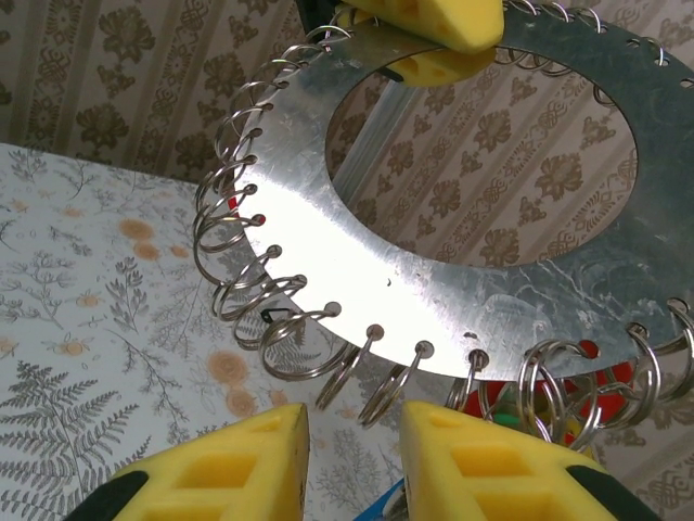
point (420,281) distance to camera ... 9.9 centimeters
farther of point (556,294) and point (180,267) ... point (180,267)
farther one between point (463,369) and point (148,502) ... point (463,369)
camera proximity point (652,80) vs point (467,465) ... point (467,465)
